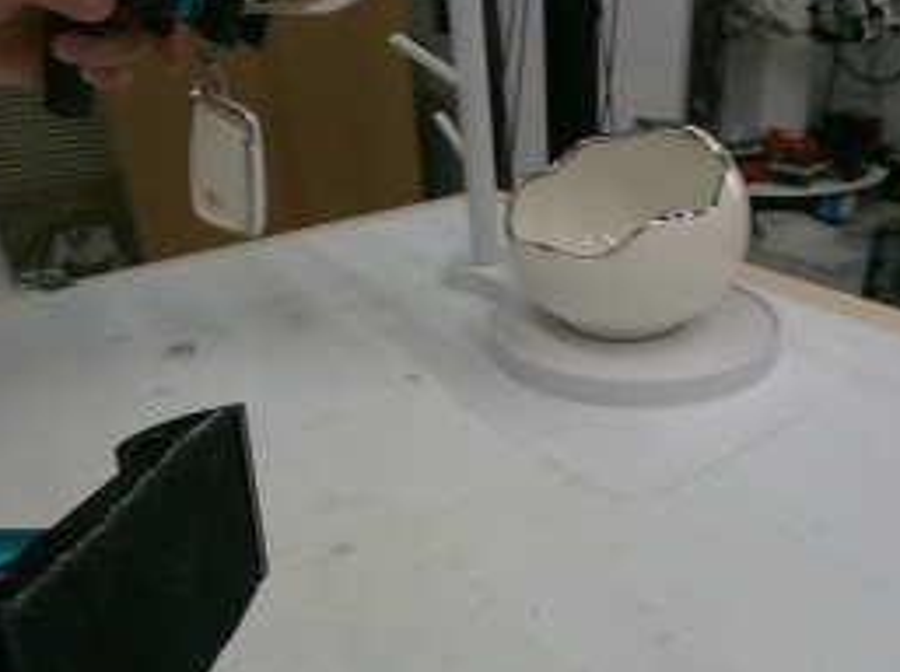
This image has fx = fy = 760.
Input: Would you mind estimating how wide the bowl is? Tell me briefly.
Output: Probably around 4.8 inches.
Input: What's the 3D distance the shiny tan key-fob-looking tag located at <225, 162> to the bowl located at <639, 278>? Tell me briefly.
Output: Best guess: 8.3 inches.
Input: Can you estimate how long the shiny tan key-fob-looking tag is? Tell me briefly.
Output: About 2.4 inches.
